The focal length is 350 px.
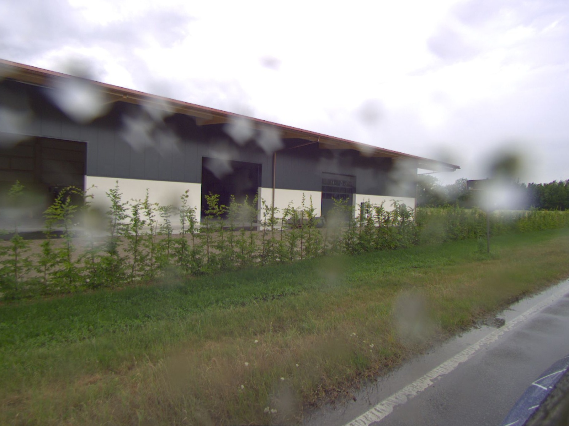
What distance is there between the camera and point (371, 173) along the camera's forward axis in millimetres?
41933

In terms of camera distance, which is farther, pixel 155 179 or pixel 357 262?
pixel 155 179

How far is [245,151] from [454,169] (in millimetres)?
30567

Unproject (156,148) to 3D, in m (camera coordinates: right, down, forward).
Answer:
(-8.76, -4.21, 23.51)

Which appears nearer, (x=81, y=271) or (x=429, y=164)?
(x=81, y=271)

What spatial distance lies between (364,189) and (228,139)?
19.2 meters

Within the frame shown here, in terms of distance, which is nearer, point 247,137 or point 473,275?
point 473,275

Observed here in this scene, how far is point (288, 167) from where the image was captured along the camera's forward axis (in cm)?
3245

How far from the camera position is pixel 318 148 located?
116 ft

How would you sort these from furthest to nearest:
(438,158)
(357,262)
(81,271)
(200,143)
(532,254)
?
(438,158) → (200,143) → (532,254) → (357,262) → (81,271)

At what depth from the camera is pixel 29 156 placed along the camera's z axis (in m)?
36.0

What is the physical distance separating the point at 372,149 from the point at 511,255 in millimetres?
25233

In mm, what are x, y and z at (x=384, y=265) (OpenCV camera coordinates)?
(2946, 1508, 10751)

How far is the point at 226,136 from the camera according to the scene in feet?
90.2

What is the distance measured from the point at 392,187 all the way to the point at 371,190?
472 centimetres

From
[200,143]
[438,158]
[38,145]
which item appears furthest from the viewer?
[438,158]

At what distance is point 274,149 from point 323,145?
6.20m

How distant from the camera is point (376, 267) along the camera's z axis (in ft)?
34.1

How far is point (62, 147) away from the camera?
125ft

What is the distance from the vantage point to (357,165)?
3988 centimetres

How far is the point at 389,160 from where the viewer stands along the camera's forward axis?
44.7 meters

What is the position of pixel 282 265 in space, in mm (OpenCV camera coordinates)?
(-47, 1287, 8972)

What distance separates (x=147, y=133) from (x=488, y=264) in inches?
811
